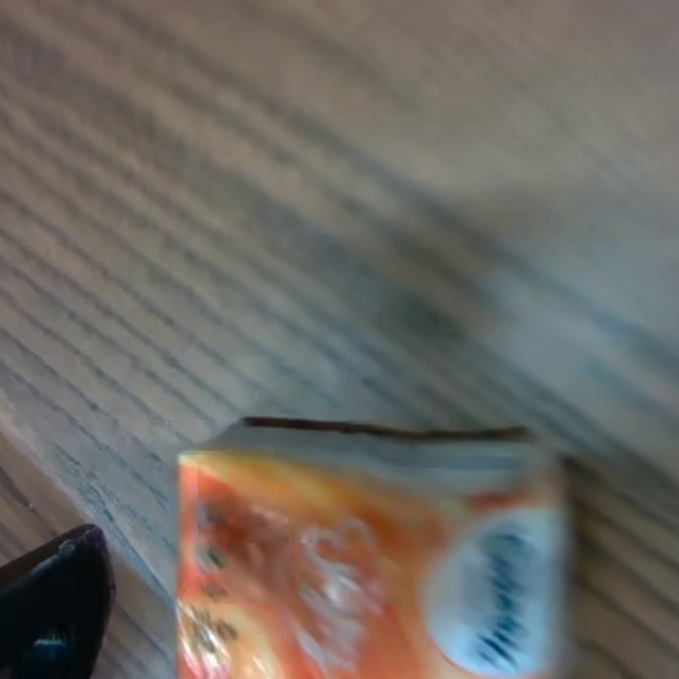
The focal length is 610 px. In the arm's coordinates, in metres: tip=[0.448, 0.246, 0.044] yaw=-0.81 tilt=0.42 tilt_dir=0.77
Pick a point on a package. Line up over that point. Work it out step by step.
Package: pixel (374, 536)
Going straight down, the gripper lands at: (403, 531)
Error right in the picture ≈ -0.006 m
Error up in the picture ≈ 0.000 m
Picture right, in the arm's axes = (cos(yaw), sin(yaw)) = (cos(-0.81), sin(-0.81)) = (0.689, -0.724)
Picture up, in the arm's axes = (-sin(yaw), cos(yaw)) = (0.724, 0.689)
Move = error right · picture right + error up · picture up = -0.006 · (0.689, -0.724) + 0.000 · (0.724, 0.689) = (-0.004, 0.004) m
Target = tip + move = (0.448, 0.246) + (-0.004, 0.004) = (0.444, 0.250) m
Distance to move = √((-0.004)² + 0.004²) = 0.006 m
Lined up before the move (within 0.02 m)? 0.006 < 0.02, so yes
